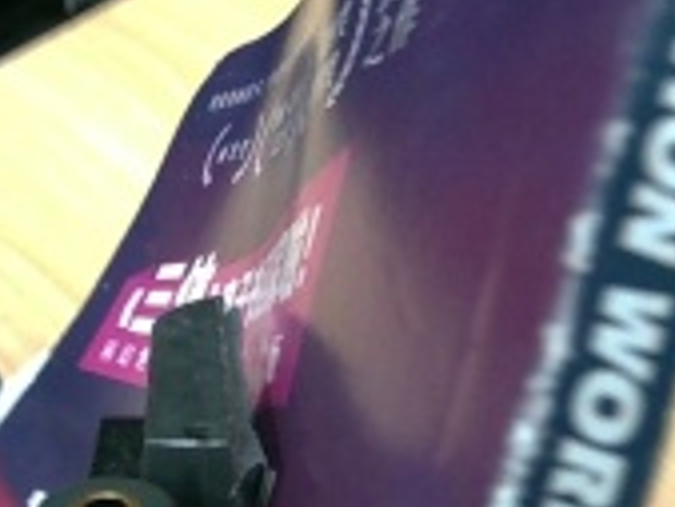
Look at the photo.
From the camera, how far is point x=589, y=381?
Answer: 5 centimetres
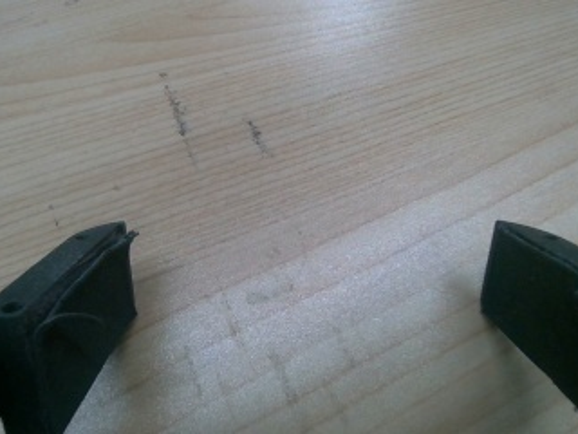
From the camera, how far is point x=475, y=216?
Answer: 11 centimetres
